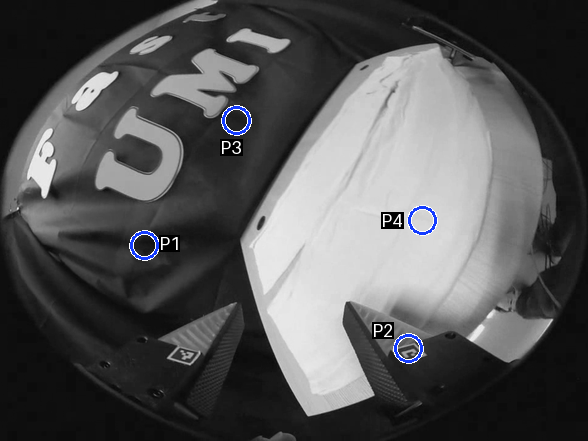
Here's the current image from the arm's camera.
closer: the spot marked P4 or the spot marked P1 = spot marked P4
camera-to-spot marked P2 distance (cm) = 6.3
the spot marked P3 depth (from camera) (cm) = 54.5
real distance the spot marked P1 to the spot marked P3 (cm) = 55.1
